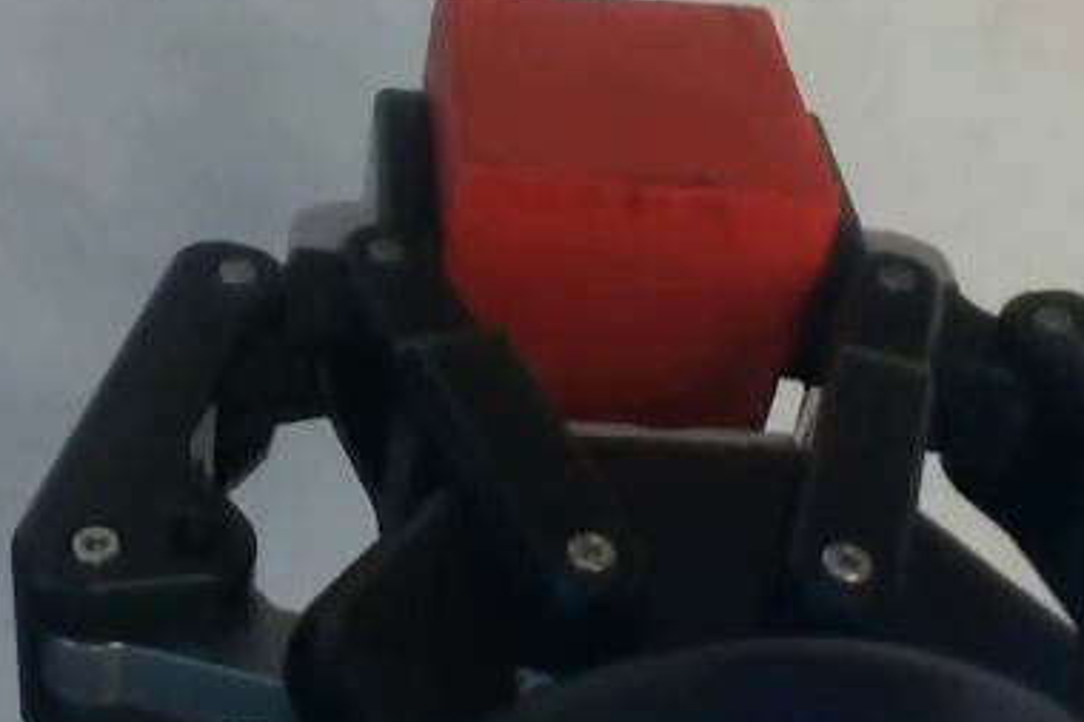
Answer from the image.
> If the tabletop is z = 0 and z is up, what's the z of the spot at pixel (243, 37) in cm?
roughly 0 cm
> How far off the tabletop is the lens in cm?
roughly 40 cm
